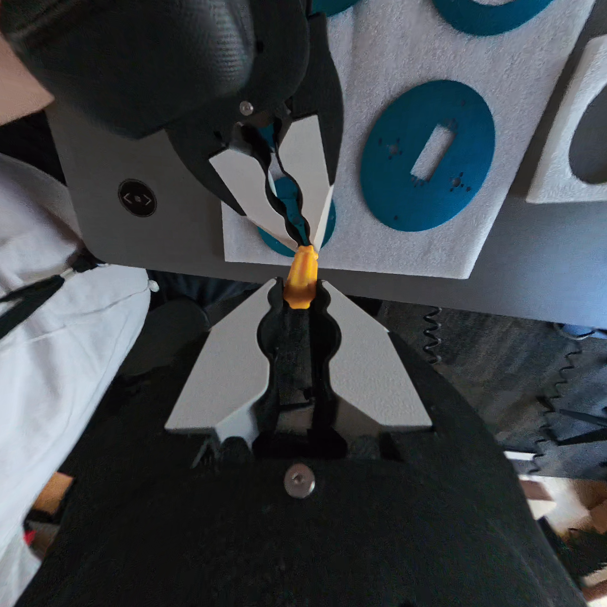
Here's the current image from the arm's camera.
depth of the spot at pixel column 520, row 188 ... 9.9 inches
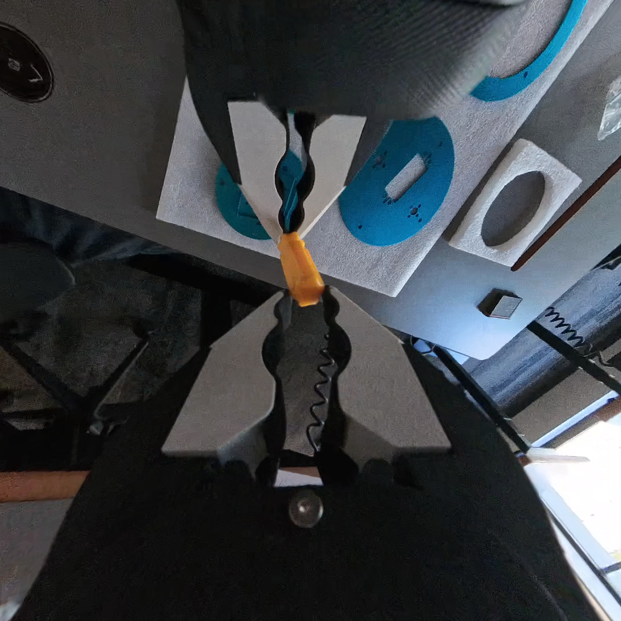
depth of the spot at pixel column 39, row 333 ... 38.5 inches
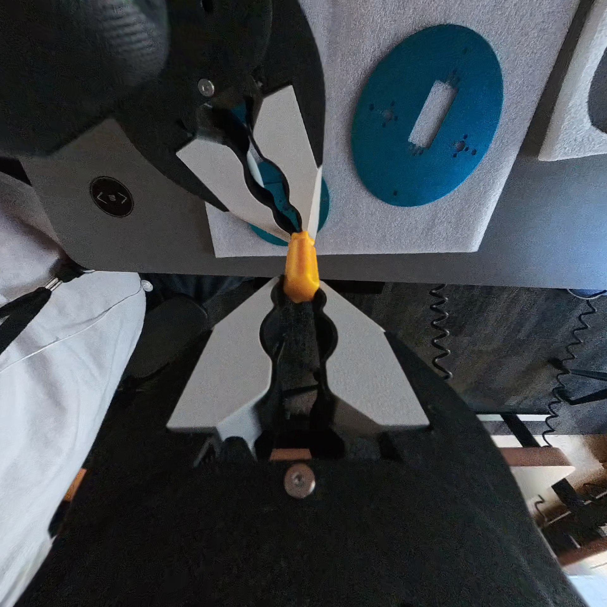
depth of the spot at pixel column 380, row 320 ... 49.2 inches
